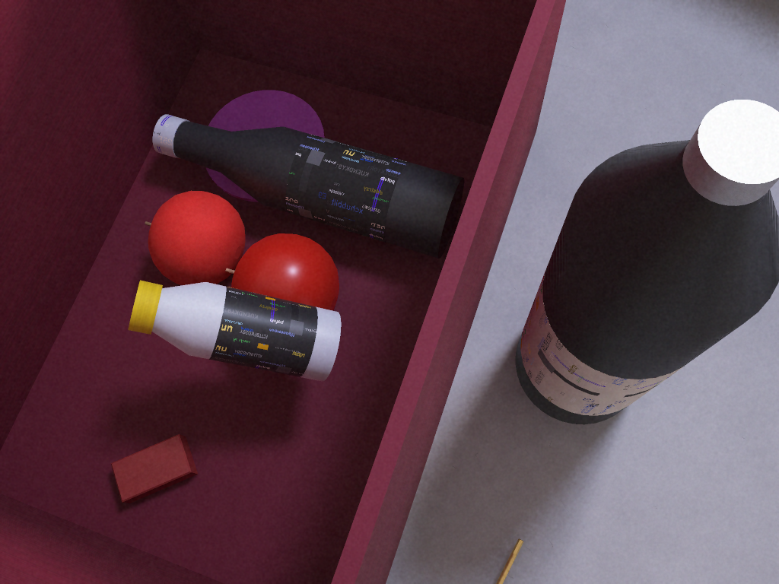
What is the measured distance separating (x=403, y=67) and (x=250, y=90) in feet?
0.459

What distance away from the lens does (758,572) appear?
47.7 cm

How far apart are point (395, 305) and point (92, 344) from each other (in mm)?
228

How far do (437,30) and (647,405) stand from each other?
0.965ft

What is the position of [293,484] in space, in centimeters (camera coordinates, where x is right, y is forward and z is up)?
(-6.6, 51.2, -13.3)

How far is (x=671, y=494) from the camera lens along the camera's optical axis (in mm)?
495

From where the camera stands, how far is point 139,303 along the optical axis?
42.2cm

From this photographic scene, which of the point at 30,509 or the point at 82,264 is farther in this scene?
the point at 82,264

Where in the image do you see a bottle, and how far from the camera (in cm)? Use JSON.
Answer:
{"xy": [325, 181], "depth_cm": 51.4}

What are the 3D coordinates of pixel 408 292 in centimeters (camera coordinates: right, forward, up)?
(1.4, 54.9, 0.0)

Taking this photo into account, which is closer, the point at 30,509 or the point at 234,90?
the point at 30,509

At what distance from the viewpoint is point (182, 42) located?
60.2cm

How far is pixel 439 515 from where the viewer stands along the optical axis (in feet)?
1.645

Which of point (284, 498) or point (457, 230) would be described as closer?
point (457, 230)

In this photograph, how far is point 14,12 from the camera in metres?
0.422

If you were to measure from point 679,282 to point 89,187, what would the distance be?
0.427 metres

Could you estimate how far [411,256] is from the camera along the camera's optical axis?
558 millimetres

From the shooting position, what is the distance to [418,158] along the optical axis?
58.4cm
